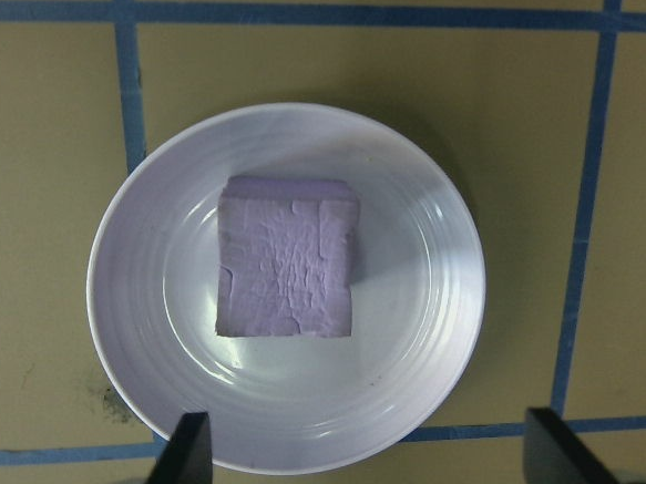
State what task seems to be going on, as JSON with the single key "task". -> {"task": "picking up a purple block from a plate or placing it there"}
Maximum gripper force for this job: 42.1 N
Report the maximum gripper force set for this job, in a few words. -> 42.1 N
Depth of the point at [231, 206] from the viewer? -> 23.1 centimetres
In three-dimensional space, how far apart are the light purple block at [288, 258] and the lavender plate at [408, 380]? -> 11.2 centimetres
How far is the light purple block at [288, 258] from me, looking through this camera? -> 23.7 centimetres
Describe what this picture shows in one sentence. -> A light purple block sits in a round, pale dish on a tan surface marked with blue tape, with the dark tips of a gripper at the bottom edge.
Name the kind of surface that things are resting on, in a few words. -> Tan surface with blue tape lines
